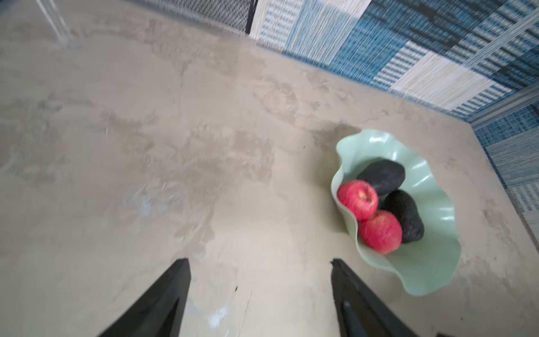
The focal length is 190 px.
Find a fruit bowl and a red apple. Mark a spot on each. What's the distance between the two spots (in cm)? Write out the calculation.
Fruit bowl: at (424, 261), depth ≈ 28.0 cm
Red apple: at (356, 194), depth ≈ 27.4 cm
Difference across the image ≈ 13.9 cm
Depth difference = 28.0 - 27.4 = 0.6 cm
Total distance = √(difference across the image² + depth difference²) = √(13.9² + 0.6²) = 13.9 cm
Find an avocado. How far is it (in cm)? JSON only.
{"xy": [399, 204], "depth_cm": 30.8}
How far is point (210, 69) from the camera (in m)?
0.35
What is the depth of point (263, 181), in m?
0.29
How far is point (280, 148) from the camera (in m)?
0.33
